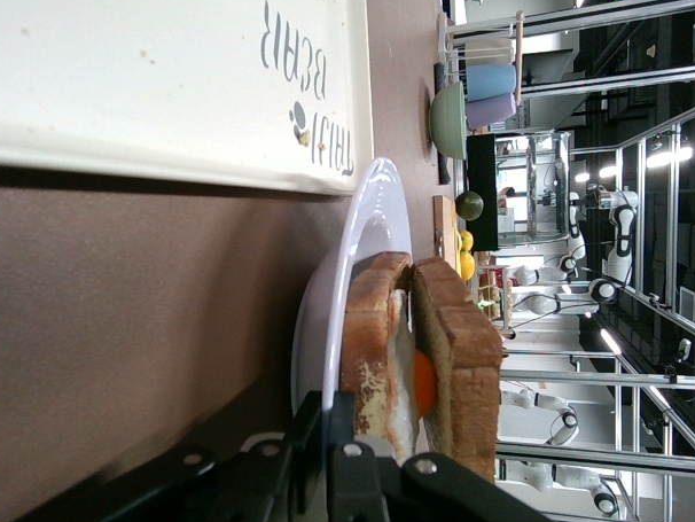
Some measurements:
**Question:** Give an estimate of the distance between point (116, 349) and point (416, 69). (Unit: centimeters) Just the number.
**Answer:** 63.3

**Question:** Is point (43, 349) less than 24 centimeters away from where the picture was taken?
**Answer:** Yes

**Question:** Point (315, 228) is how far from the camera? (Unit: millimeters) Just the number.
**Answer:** 250

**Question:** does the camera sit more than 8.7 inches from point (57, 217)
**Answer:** No

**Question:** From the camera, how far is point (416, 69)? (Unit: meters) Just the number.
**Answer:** 0.647

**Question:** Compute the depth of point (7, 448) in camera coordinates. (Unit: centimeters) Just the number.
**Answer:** 8.8

